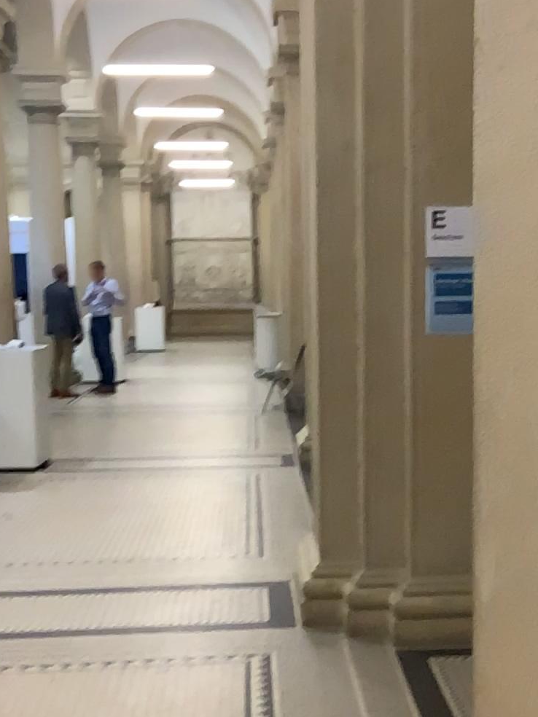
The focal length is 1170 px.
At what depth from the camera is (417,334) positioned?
4.79 meters

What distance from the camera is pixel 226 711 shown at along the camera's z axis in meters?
4.09

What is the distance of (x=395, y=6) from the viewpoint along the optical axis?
4.86m

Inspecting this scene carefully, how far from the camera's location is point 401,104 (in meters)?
4.77

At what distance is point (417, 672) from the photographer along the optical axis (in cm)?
443
